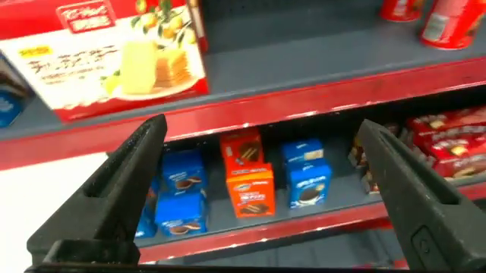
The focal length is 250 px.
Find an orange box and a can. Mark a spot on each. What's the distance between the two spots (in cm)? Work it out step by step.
Orange box: pixel (248, 180), depth ~ 63.1 cm
Can: pixel (400, 10), depth ~ 43.2 cm
Offset across the image ~ 42.2 cm
Depth offset = 63.1 - 43.2 = 19.9 cm
Distance = sqrt(offset across the image**2 + depth offset**2) = sqrt(42.2**2 + 19.9**2) = 46.7 cm
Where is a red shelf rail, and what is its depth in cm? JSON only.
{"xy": [282, 105], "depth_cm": 35.7}
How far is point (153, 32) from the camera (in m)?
0.284
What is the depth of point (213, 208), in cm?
72.8
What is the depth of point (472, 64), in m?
0.354
